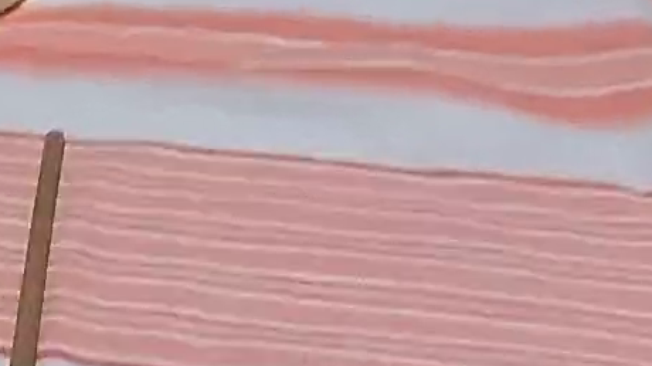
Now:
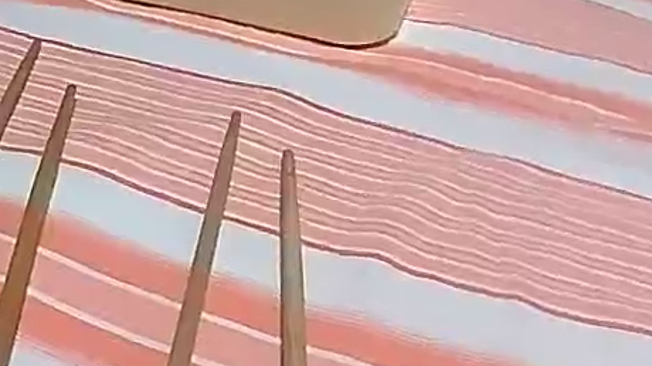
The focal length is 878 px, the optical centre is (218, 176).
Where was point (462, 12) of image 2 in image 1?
out of view
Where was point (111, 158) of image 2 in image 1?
out of view
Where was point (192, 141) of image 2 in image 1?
out of view
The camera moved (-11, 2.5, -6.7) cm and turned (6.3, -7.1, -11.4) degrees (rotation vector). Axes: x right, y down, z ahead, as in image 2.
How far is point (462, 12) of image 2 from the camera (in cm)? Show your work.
Same point in image 1: out of view, so can't triangulate
Depth by eye ≈ 44.4 cm
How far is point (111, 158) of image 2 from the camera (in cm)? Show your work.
Same point in image 1: out of view, so can't triangulate
Depth by eye ≈ 32.6 cm
